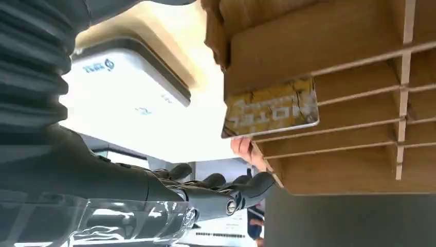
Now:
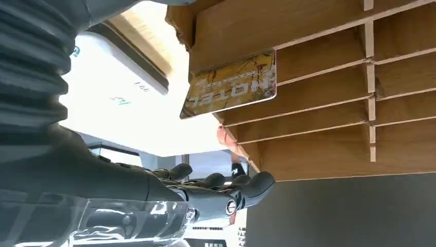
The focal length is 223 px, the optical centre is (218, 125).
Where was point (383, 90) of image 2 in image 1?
[415, 114]
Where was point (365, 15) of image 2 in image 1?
[403, 47]
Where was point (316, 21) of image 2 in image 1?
[354, 51]
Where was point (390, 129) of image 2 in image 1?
[415, 148]
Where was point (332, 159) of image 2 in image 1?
[355, 175]
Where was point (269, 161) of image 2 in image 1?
[291, 175]
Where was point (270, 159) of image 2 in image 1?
[293, 173]
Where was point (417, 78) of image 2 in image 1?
out of view
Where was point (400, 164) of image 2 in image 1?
[426, 184]
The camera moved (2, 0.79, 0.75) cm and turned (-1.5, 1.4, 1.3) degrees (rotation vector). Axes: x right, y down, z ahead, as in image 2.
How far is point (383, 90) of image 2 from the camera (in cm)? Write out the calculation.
In image 1: (415, 114)
Lens distortion: small
Corrected for the turn = (415, 114) rotated by (1.5, -1.4, -1.3) degrees = (405, 104)
Disparity in x = 405 - 383 = 22 px
Pixels from centre = 405 - 218 = 187 px
Depth = (focal length × move right - pixels from centre × move ahead) / disparity = (223 × 2 - 187 × 0.75) / 22 = (446 - 140.25) / 22 = 305.75 / 22 = 13.9 cm
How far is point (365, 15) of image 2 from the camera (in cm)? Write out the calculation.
In image 1: (403, 47)
Lens distortion: small
Corrected for the turn = (403, 47) rotated by (1.5, -1.4, -1.3) degrees = (394, 38)
Disparity in x = 394 - 365 = 29 px
Pixels from centre = 394 - 218 = 176 px
Depth = (focal length × move right - pixels from centre × move ahead) / disparity = (223 × 2 - 176 × 0.75) / 29 = (446 - 132) / 29 = 314 / 29 = 10.8 cm
